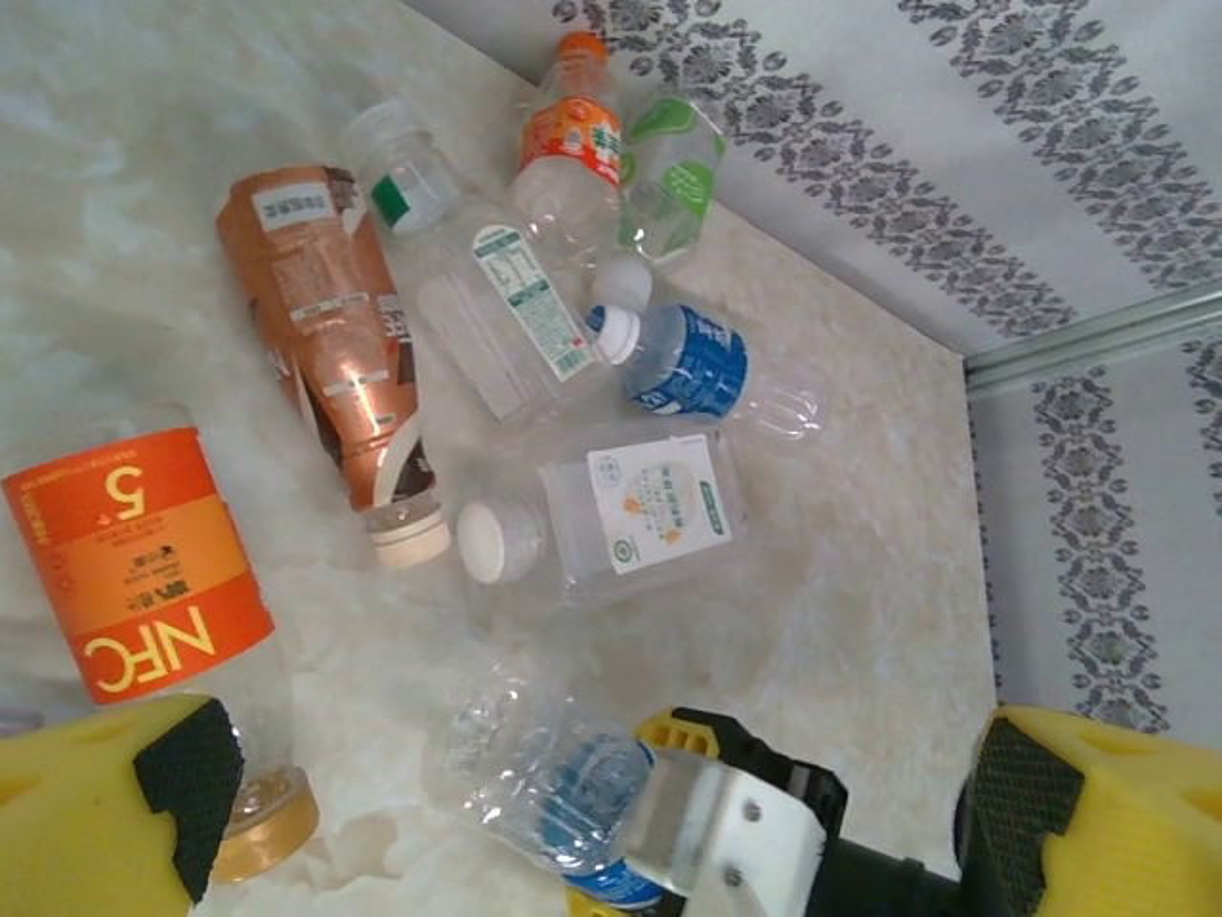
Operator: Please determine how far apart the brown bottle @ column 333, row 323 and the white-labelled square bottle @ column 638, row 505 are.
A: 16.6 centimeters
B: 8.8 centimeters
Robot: A
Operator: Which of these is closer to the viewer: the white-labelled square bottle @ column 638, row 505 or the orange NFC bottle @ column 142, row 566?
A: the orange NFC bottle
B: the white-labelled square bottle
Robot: A
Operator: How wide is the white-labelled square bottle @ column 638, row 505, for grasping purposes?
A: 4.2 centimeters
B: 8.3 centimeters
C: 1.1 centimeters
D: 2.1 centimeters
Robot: B
